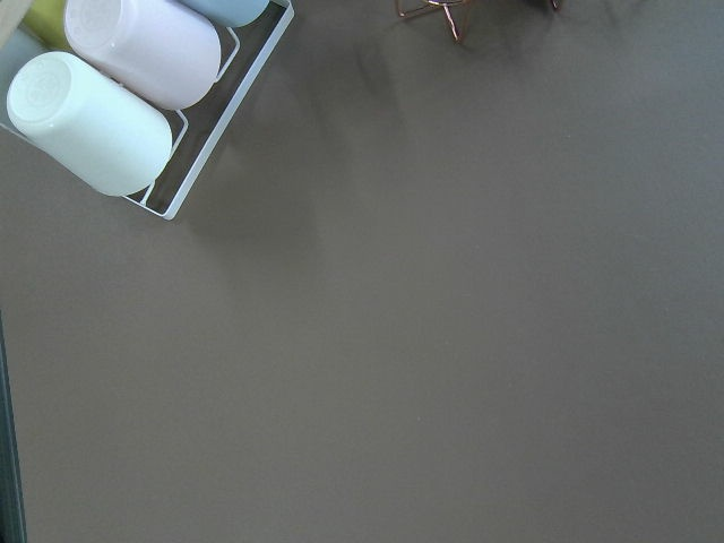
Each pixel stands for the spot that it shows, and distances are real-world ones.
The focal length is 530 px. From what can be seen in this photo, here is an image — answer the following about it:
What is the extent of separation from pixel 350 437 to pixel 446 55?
33.9cm

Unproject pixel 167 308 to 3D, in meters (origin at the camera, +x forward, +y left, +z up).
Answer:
(0.457, 0.169, -0.029)

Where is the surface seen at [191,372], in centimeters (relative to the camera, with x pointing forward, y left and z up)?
(44.5, 14.4, -8.3)

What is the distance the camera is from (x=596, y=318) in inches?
16.40

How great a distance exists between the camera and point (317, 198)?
459 mm

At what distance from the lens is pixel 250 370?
1.443 feet

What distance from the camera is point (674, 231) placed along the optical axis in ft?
1.382

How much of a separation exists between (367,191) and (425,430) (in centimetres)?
20.4

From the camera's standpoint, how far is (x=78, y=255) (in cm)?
47.4

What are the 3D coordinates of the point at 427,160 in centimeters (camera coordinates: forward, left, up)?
(45.4, -5.6, 9.9)

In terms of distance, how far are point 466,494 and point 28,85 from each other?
41.2 centimetres

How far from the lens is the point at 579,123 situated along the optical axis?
0.445 metres

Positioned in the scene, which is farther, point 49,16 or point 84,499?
point 84,499

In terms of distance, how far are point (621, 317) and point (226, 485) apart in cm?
34.3

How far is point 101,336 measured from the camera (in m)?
0.459

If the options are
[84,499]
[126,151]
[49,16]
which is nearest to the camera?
[126,151]

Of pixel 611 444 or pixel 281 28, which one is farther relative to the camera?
pixel 281 28

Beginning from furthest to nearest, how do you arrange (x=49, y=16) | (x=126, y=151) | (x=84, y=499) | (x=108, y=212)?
(x=108, y=212) → (x=84, y=499) → (x=49, y=16) → (x=126, y=151)

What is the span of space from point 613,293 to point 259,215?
0.301 metres

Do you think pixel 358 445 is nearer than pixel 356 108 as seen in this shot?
Yes

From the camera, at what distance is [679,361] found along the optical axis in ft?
1.327

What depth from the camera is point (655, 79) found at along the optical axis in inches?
17.47

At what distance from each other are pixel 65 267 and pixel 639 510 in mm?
515
